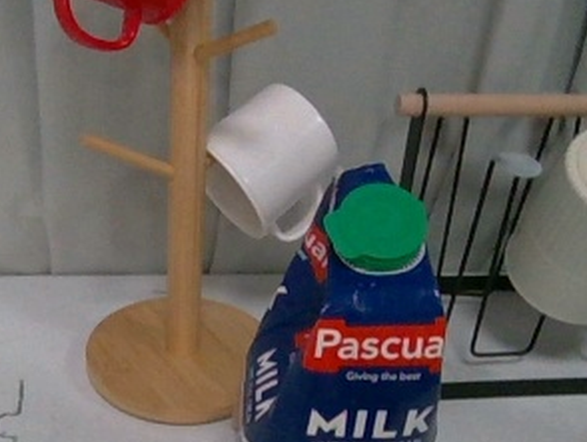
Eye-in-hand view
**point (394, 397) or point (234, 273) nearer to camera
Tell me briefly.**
Point (394, 397) is closer to the camera.

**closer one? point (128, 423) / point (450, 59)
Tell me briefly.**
Point (128, 423) is nearer the lens.

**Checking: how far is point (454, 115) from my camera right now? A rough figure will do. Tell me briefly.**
Close to 501 mm.

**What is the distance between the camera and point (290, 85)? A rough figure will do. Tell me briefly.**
About 534 mm from the camera.

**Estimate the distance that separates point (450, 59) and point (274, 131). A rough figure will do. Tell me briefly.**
approx 159 mm

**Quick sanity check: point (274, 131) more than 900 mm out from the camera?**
No.

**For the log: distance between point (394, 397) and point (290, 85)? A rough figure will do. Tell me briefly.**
Around 294 mm, point to point.

